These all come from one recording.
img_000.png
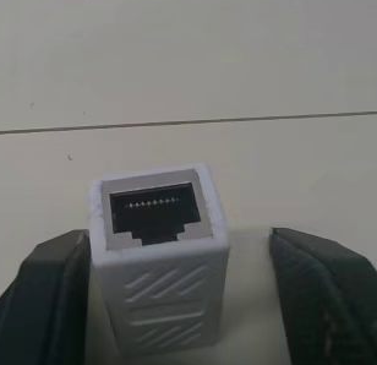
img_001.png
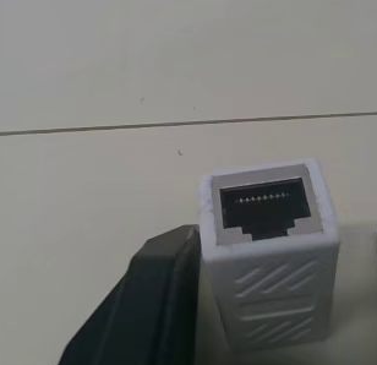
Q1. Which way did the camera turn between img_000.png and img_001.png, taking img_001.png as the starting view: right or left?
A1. right

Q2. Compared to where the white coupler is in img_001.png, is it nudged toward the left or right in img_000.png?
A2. left

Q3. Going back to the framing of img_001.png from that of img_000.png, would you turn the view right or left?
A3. left

